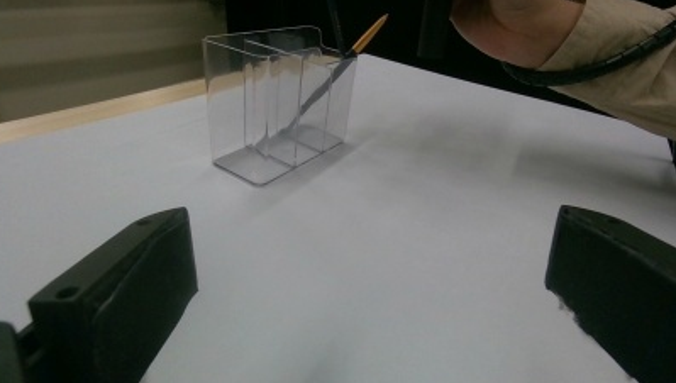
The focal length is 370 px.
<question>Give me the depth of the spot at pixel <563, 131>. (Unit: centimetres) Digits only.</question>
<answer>48.6</answer>
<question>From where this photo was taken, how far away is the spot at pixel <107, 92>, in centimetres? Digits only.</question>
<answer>141.9</answer>
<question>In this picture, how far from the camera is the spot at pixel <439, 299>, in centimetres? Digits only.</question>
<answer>21.5</answer>
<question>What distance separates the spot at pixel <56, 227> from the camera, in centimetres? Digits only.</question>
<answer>22.6</answer>
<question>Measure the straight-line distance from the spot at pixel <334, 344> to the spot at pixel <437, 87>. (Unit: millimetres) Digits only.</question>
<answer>502</answer>
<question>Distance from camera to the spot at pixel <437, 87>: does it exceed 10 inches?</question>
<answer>Yes.</answer>
